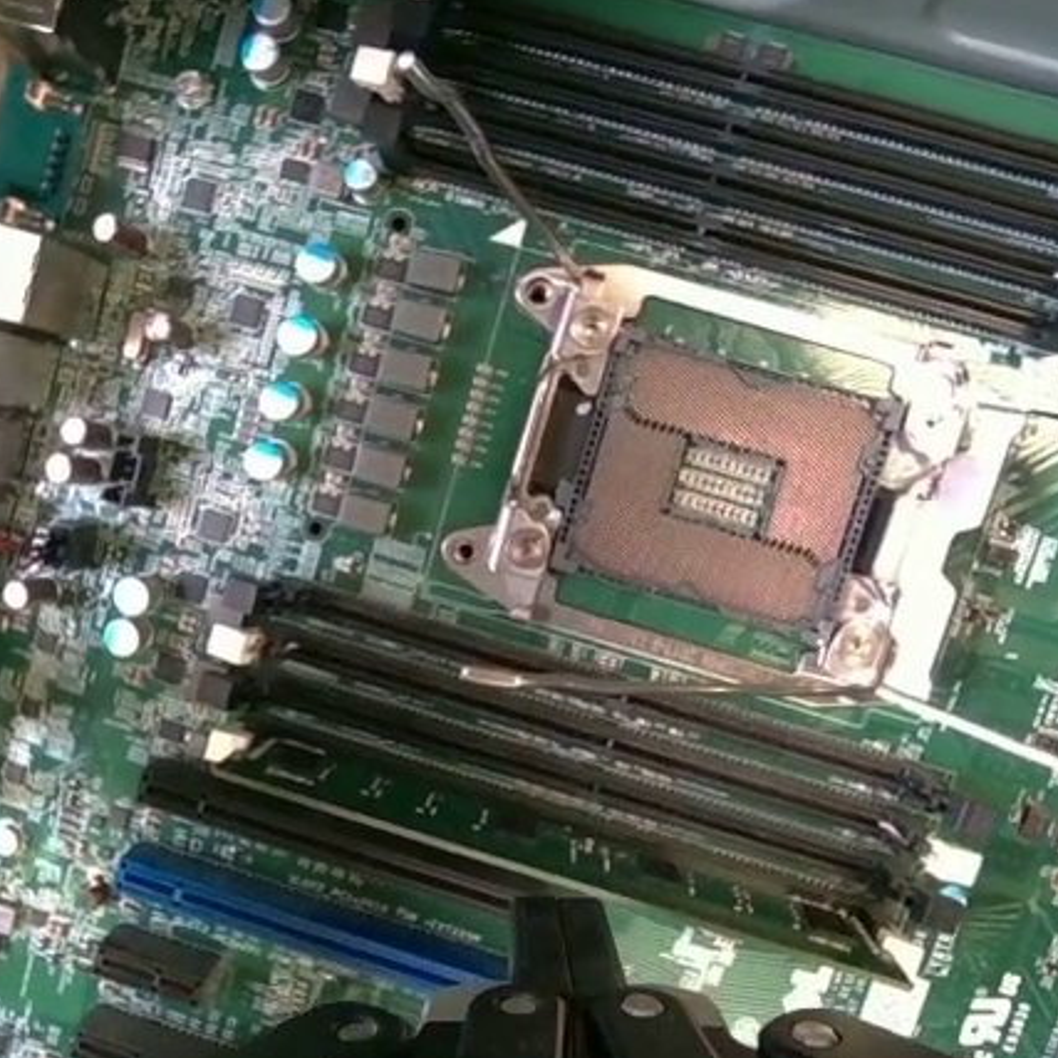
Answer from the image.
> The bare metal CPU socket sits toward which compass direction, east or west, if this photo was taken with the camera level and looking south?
west
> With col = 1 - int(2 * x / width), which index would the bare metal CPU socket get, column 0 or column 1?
column 0
